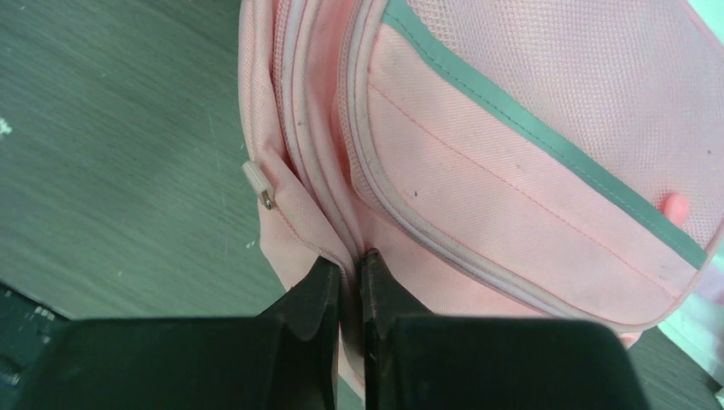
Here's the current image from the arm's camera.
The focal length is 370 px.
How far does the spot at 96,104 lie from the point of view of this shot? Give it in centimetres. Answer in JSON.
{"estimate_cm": 25.9}

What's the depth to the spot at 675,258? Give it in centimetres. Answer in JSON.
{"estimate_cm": 20.9}

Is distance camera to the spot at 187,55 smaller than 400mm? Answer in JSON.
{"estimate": true}

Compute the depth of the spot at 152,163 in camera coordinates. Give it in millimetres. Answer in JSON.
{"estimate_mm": 264}

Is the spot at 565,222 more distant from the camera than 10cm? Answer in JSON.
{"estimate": true}

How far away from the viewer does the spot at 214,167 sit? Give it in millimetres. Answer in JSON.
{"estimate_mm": 267}

